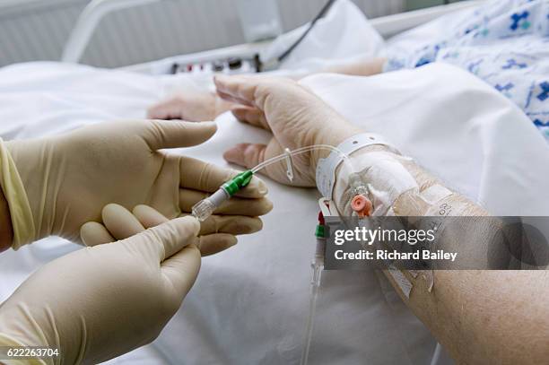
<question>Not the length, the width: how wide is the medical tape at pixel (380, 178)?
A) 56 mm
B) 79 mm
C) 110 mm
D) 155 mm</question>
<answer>A)</answer>
